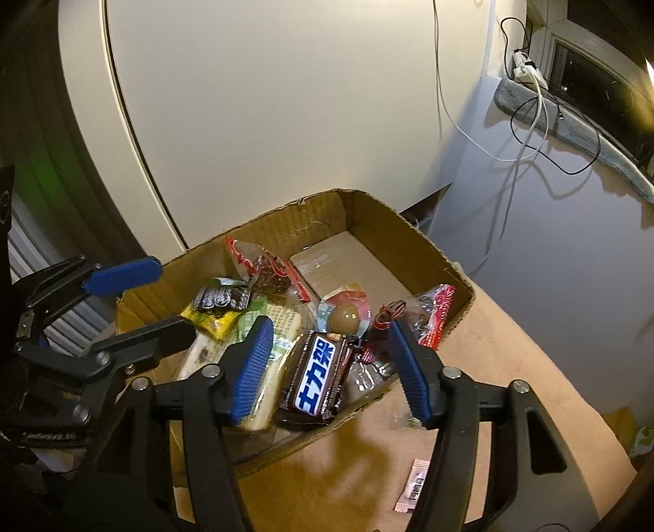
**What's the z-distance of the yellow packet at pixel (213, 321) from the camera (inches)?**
Approximately 6.6 in

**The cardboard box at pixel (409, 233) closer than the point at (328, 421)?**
No

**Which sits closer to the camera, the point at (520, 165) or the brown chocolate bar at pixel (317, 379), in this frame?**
The brown chocolate bar at pixel (317, 379)

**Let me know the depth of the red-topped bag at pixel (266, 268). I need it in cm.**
Approximately 19.4 cm

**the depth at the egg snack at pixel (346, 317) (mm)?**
Approximately 184 mm

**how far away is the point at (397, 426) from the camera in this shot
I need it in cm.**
Approximately 16.1 cm

